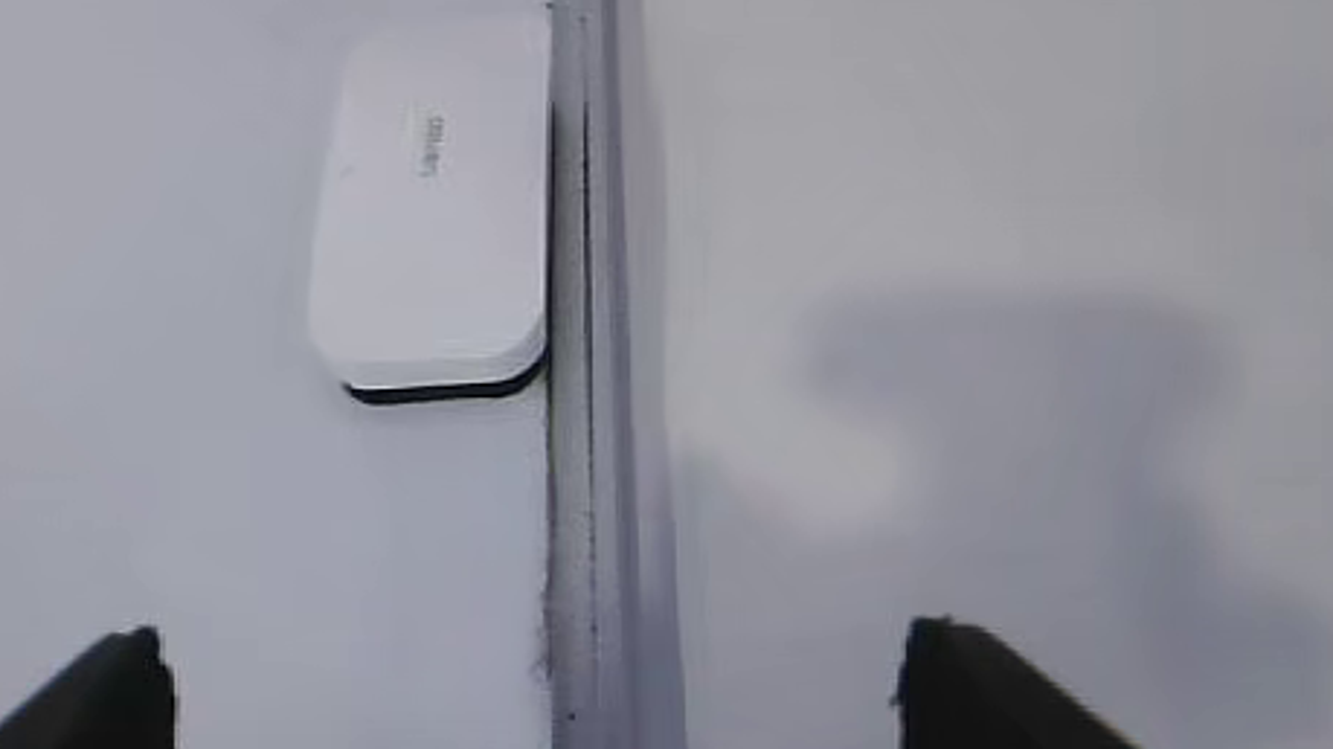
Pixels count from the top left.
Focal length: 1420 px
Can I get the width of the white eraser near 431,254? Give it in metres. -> Something like 0.060m.
